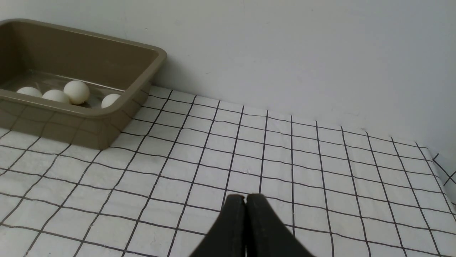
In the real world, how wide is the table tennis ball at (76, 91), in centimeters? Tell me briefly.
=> roughly 3.5 cm
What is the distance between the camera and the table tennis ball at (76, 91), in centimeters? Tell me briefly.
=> Roughly 54.0 cm from the viewpoint.
